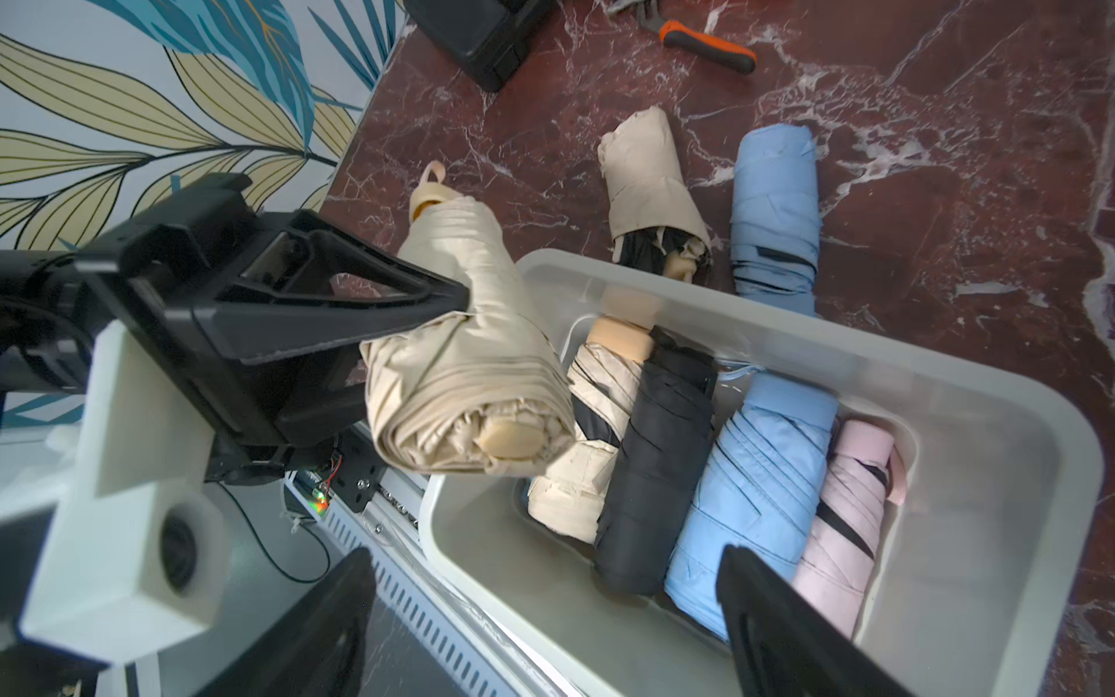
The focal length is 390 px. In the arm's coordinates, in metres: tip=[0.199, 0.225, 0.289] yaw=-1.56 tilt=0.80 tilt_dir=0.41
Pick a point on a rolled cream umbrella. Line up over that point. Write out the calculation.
Rolled cream umbrella: at (470, 362)
Spot straight below the gripper: (650, 496)
Offset right in the picture ≈ -0.030 m
Offset up in the picture ≈ 0.050 m
Picture right, in the arm's axes = (cos(yaw), sin(yaw)) = (cos(-1.56), sin(-1.56)) = (0.011, -1.000)
Picture up, in the arm's axes = (-sin(yaw), cos(yaw)) = (1.000, 0.011)
Move = offset right · picture right + offset up · picture up = -0.030 · (0.011, -1.000) + 0.050 · (1.000, 0.011) = (0.050, 0.031) m
Target = tip + move = (0.199, 0.225) + (0.050, 0.031) = (0.249, 0.256) m
Length of the move = √(0.050² + 0.031²) = 0.059 m
Lined up before moving (within 0.02 m)? 0.059 ≥ 0.02, so no
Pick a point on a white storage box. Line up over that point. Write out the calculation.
White storage box: at (784, 338)
Spot straight below the gripper: (650, 496)
Offset right in the picture ≈ 0.081 m
Offset up in the picture ≈ 0.081 m
Picture right, in the arm's axes = (cos(yaw), sin(yaw)) = (cos(-1.56), sin(-1.56)) = (0.011, -1.000)
Picture up, in the arm's axes = (-sin(yaw), cos(yaw)) = (1.000, 0.011)
Move = offset right · picture right + offset up · picture up = 0.081 · (0.011, -1.000) + 0.081 · (1.000, 0.011) = (0.082, -0.080) m
Target = tip + move = (0.199, 0.225) + (0.082, -0.080) = (0.281, 0.145) m
Length of the move = √(0.082² + (-0.080)²) = 0.115 m
Lined up before moving (within 0.02 m)? 0.115 ≥ 0.02, so no
